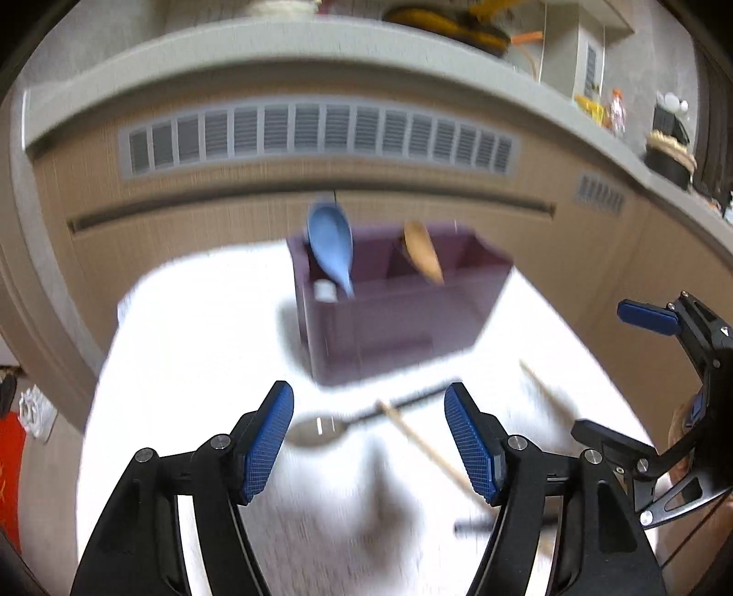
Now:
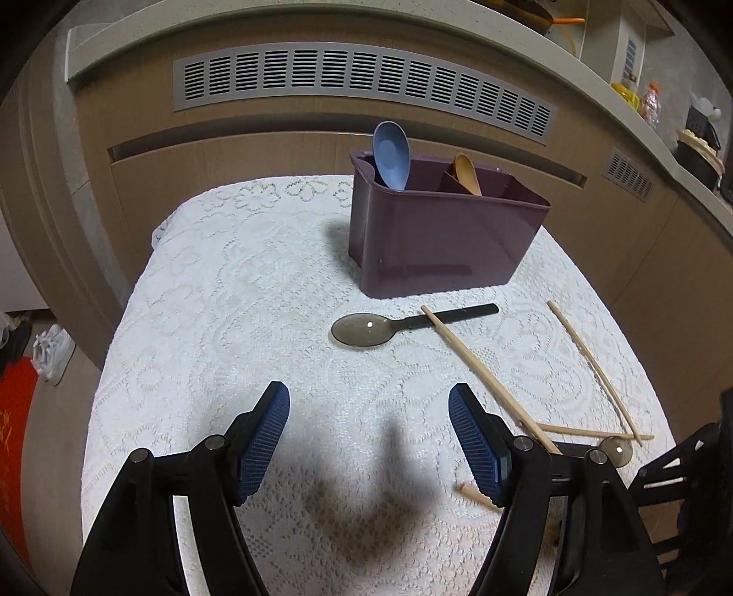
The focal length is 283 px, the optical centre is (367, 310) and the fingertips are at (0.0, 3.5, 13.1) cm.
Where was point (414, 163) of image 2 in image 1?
[357, 246]
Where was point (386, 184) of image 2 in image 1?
[326, 275]
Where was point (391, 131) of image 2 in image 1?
[326, 209]
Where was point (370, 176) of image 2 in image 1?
[304, 276]
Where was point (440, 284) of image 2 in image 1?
[398, 362]
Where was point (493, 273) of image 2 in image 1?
[457, 336]
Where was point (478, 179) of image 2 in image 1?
[433, 245]
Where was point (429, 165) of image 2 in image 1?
[375, 244]
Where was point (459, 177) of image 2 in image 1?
[411, 249]
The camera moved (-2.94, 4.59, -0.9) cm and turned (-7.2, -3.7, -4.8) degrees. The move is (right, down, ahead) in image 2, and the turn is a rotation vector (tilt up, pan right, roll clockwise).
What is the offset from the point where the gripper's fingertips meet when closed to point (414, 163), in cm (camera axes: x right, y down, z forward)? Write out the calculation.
Match in image 1: (357, 246)
Lens distortion: too large to triangulate
Estimated depth ≈ 23.5 cm
Right of the camera ≈ 4.3 cm
Down from the camera ≈ -13.6 cm
From the fingertips = (right, down, depth) - fingertips = (4.3, -13.6, 23.5) - (0.0, 3.5, 13.1) = (4.3, -17.1, 10.4) cm
Between the fingers? no
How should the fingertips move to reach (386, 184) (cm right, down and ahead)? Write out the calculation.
Match in image 1: (326, 275)
Lens distortion: too large to triangulate
Estimated depth ≈ 22.1 cm
Right of the camera ≈ 1.6 cm
Down from the camera ≈ -10.5 cm
From the fingertips = (right, down, depth) - fingertips = (1.6, -10.5, 22.1) - (0.0, 3.5, 13.1) = (1.6, -14.0, 9.0) cm
Between the fingers? no
